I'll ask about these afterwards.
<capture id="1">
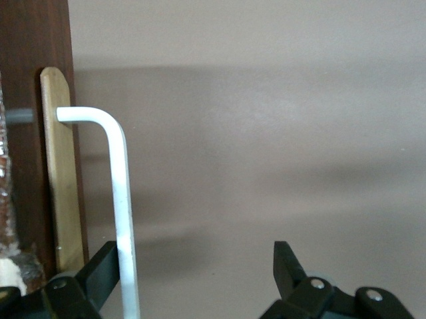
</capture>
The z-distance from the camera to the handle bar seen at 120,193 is 133 mm.
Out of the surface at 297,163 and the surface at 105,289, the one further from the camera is the surface at 297,163.
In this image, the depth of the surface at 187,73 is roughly 286 mm.
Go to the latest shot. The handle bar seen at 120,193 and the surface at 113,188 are 4 mm apart.
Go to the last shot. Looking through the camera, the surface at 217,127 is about 290 mm away.
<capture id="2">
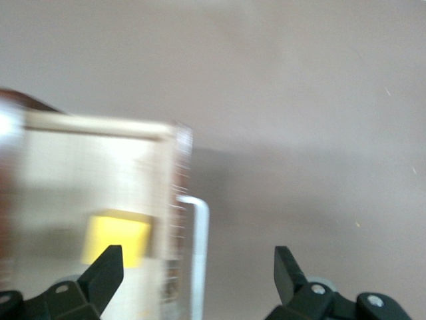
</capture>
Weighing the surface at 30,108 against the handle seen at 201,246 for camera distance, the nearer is the surface at 30,108.
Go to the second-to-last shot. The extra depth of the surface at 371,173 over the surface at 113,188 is 176 mm.
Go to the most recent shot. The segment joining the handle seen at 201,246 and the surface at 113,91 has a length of 308 mm.
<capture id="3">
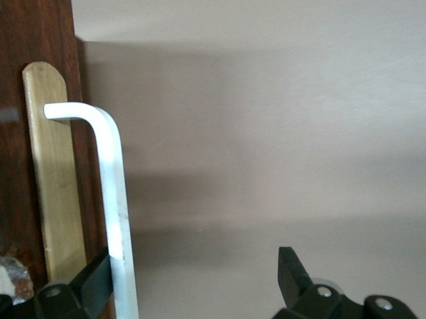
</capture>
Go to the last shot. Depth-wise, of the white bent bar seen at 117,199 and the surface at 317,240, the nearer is the white bent bar seen at 117,199.
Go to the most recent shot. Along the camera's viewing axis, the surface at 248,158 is 275 mm out.
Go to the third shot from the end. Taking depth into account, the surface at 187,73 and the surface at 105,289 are 228 mm apart.
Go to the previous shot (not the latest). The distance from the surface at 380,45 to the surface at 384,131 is 179 mm.
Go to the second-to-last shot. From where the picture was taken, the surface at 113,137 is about 280 mm away.
